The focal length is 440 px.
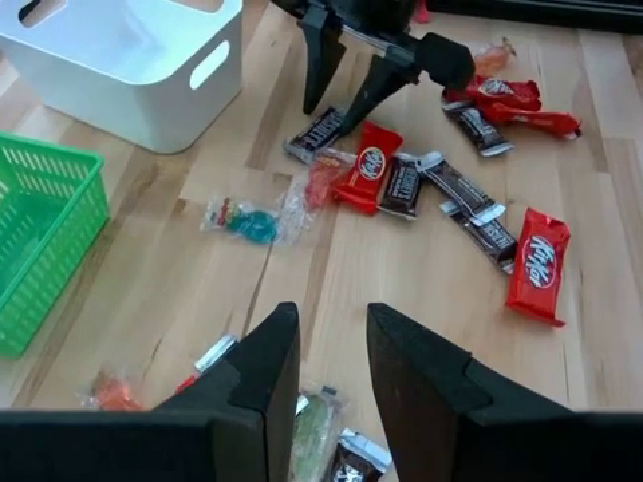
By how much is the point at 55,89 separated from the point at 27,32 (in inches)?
2.84

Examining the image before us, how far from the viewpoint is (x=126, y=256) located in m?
0.318

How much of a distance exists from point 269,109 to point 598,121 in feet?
1.021

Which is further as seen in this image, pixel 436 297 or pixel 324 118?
pixel 324 118

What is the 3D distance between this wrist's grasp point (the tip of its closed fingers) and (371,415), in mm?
182

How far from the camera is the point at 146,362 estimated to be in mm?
276

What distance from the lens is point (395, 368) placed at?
0.274ft

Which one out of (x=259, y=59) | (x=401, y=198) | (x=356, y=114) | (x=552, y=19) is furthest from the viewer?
(x=552, y=19)

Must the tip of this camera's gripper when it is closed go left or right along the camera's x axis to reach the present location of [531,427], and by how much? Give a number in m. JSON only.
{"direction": "right", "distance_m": 0.018}

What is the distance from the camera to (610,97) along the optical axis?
17.56 inches

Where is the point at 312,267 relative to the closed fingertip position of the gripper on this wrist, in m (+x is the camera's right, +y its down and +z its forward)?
(-0.010, -0.001, 0.211)

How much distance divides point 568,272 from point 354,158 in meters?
0.187

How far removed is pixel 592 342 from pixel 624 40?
1.256ft

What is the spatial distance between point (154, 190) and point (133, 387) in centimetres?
16.1

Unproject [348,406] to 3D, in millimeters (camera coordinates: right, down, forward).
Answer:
(17, 103, 269)

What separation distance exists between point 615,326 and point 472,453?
31.2cm

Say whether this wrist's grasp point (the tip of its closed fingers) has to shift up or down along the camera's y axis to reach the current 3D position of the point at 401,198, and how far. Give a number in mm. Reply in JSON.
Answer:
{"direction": "up", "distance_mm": 54}

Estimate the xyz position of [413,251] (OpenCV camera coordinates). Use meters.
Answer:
(0.069, 0.008, 0.334)

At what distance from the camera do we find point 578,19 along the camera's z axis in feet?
1.655

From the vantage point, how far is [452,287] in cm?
31.8

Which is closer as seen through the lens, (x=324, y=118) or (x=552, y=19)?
(x=324, y=118)

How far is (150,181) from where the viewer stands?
14.08 inches

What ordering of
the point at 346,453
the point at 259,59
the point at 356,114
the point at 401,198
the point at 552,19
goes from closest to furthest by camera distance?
the point at 346,453 < the point at 401,198 < the point at 356,114 < the point at 259,59 < the point at 552,19

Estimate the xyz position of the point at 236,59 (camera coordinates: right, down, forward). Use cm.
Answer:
(-7.7, -16.4, 38.8)

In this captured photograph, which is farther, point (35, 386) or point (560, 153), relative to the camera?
point (560, 153)

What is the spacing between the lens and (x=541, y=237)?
12.74 inches

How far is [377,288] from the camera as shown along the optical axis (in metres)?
0.315
